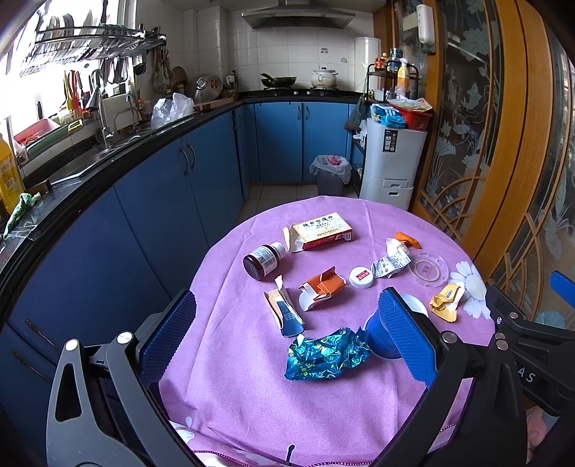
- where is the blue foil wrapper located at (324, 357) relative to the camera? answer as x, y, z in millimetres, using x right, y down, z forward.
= (43, 148, 228)
